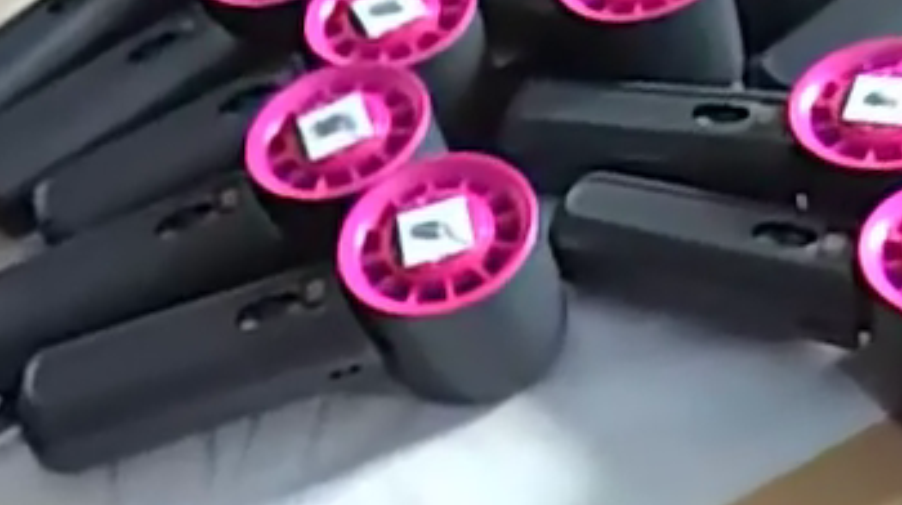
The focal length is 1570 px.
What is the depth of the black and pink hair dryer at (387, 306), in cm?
46.2
